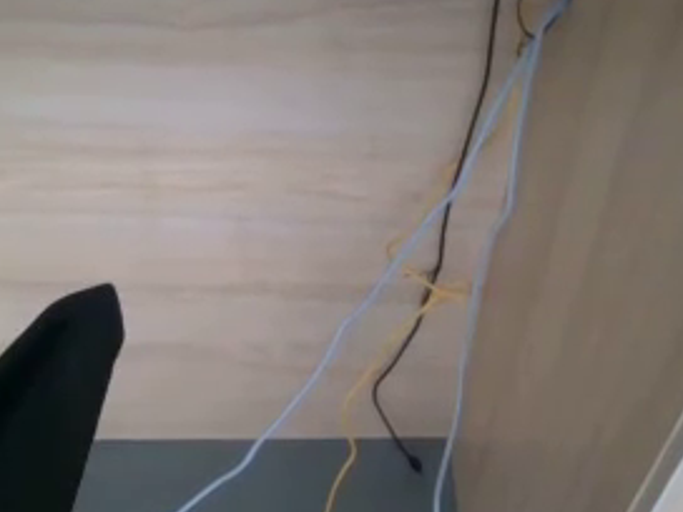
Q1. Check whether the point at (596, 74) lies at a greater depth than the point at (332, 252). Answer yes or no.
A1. no

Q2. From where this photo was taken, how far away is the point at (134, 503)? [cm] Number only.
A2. 117.9

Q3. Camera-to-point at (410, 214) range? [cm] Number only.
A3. 98.3

